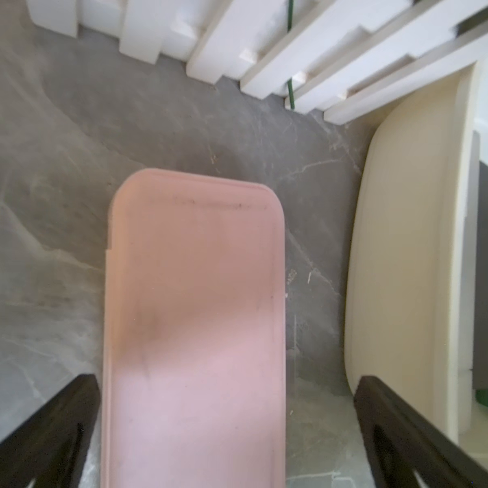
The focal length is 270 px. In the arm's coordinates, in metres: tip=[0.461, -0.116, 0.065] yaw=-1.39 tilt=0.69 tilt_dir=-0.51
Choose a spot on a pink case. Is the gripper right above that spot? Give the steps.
Pink case: at (194, 329)
Where the gripper would land: (192, 361)
Error right in the picture ≈ 0.000 m
Error up in the picture ≈ 0.013 m
Picture right, in the arm's axes = (cos(yaw), sin(yaw)) = (cos(-1.39), sin(-1.39)) = (0.180, -0.984)
Picture up, in the arm's axes = (-sin(yaw), cos(yaw)) = (0.984, 0.180)
Move = error right × picture right + error up × picture up = 0.000 × (0.180, -0.984) + 0.013 × (0.984, 0.180) = (0.013, 0.002) m
Target = tip + move = (0.461, -0.116) + (0.013, 0.002) = (0.474, -0.114) m
Distance to move = √(0.013² + 0.002²) = 0.013 m
Lined up (within 0.02 m)? 0.013 < 0.02, so yes
